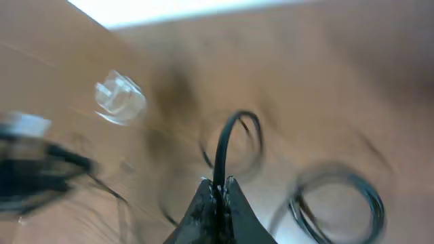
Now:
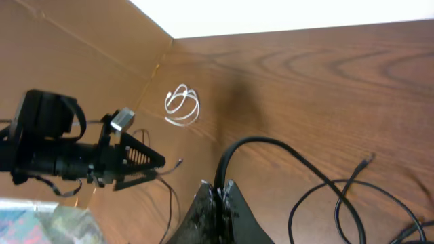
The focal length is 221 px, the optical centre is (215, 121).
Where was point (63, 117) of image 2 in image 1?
moved
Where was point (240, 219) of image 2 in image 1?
on the gripper
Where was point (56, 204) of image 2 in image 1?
out of view
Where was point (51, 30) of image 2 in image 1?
out of view
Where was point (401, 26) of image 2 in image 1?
out of view
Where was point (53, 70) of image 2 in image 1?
out of view
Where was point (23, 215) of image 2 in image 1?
out of view
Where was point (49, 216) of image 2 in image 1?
out of view
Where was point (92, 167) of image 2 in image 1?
moved
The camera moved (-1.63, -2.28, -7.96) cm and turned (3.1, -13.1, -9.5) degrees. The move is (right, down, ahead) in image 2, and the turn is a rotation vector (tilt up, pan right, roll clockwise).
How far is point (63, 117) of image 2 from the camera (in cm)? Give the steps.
Match in image 1: it moved, so can't triangulate
Estimated depth ≈ 33.3 cm
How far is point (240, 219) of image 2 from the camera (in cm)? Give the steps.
Match in image 1: it moves with the camera, so can't triangulate
Estimated depth ≈ 6.1 cm
